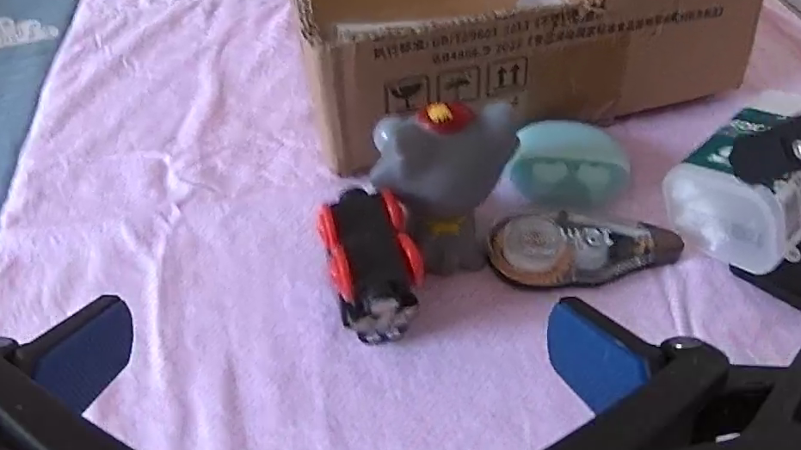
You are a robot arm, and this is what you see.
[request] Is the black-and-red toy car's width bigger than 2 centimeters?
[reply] yes
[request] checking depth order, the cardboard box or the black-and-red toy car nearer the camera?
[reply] the black-and-red toy car
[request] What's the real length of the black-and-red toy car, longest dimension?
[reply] 5.8 centimeters
